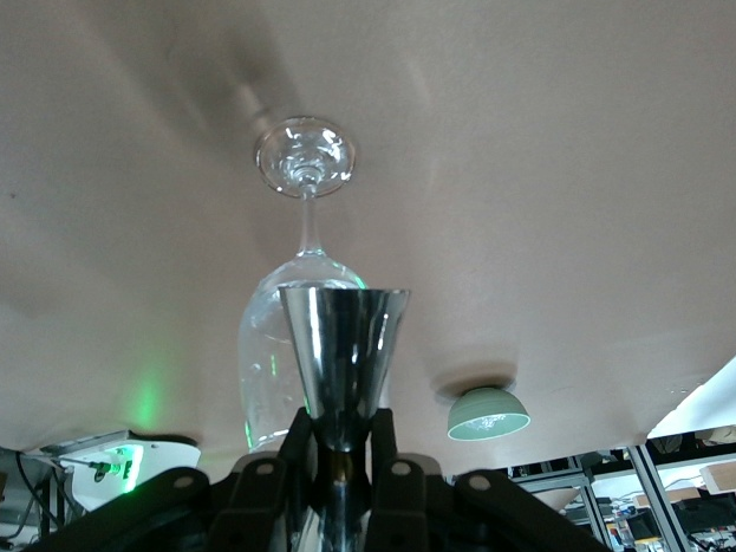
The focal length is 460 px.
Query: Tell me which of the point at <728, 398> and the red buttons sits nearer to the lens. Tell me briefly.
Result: I can't tell, because I don't see any red buttons.
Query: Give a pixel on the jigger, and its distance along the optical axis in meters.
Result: <342, 345>, 0.122 m
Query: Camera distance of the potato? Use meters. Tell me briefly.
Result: I'd need a view that shows the potato, and this one doesn't.
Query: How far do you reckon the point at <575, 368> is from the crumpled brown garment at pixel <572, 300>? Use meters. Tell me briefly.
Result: I'd need a view that shows the crumpled brown garment, and this one doesn't.
